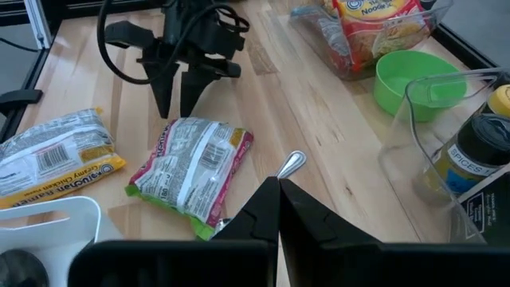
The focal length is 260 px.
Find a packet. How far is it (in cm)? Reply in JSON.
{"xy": [181, 180], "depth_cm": 27.5}
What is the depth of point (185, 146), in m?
0.30
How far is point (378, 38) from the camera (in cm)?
37.9
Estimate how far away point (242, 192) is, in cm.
30.9
